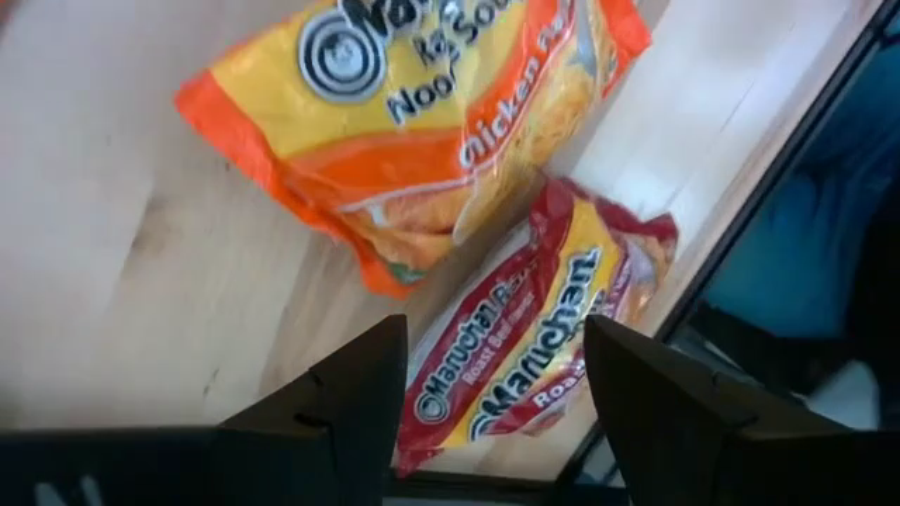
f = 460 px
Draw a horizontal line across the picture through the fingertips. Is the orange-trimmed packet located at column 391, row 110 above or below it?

above

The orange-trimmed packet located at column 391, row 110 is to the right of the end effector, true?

no

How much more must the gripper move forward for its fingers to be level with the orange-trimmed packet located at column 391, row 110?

40 millimetres

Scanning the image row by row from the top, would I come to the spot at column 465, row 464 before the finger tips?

no

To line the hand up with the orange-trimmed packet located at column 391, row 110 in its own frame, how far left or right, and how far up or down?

28 millimetres to the left, then 51 millimetres up

